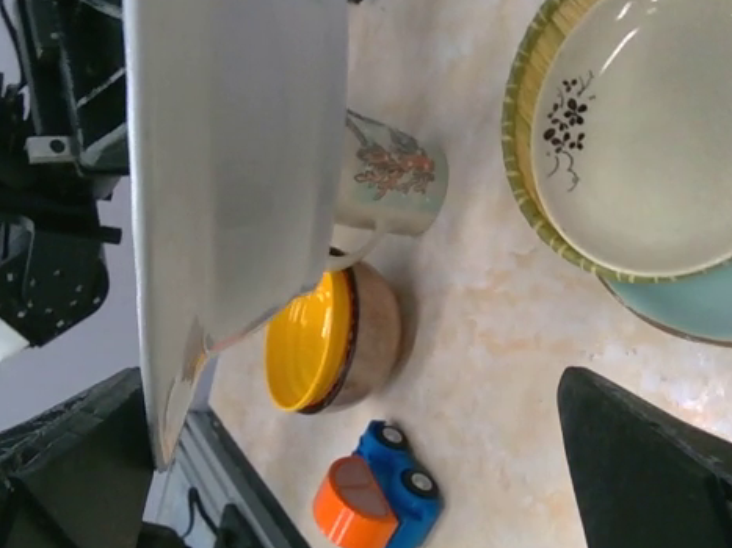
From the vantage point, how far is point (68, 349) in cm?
83.1

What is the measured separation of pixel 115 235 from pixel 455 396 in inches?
9.74

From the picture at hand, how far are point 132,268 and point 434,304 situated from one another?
47.7 centimetres

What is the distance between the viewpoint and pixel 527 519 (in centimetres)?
39.9

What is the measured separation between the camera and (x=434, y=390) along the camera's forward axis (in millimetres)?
492

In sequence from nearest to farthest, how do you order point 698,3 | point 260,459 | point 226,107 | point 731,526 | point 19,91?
point 731,526, point 226,107, point 698,3, point 19,91, point 260,459

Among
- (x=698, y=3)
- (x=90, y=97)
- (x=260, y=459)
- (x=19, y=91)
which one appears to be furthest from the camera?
(x=260, y=459)

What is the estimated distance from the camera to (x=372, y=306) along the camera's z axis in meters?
0.487

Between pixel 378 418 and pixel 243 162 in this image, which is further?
pixel 378 418

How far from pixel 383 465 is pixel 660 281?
24.7 centimetres

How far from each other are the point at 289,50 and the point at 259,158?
0.068 feet

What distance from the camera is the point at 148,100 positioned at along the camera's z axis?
9.7 cm

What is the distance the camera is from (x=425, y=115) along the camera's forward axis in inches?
22.11

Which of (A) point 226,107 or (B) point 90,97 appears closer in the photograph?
(A) point 226,107

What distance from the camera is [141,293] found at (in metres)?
0.106

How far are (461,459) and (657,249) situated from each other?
8.10 inches

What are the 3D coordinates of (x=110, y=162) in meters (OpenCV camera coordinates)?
(-0.104, -0.046, 0.278)

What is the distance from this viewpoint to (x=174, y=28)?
0.325 ft

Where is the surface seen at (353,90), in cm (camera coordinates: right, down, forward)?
(-1.2, -18.2, 67.4)

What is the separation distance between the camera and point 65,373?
2.744 feet

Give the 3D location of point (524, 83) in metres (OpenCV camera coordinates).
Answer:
(0.092, -0.110, 0.393)

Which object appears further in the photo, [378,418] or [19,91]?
[378,418]

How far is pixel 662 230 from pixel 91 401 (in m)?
0.286
